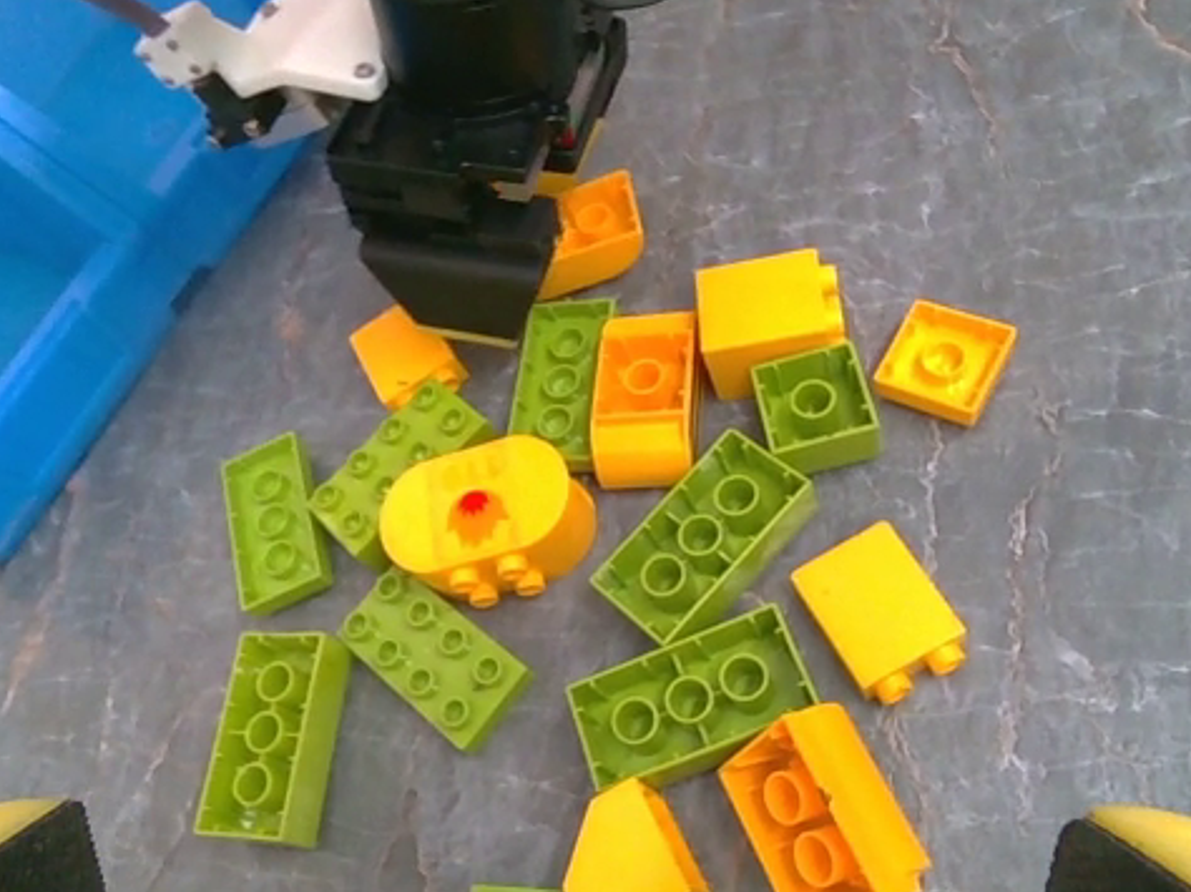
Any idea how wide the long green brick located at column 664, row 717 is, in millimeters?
34 millimeters.

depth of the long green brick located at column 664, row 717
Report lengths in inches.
10.7 inches.

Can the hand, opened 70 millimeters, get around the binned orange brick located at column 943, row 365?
Yep.

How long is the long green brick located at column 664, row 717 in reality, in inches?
2.5 inches.

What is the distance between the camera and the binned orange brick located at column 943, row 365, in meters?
0.301 meters.

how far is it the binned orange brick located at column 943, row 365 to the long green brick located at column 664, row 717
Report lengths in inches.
5.4 inches.

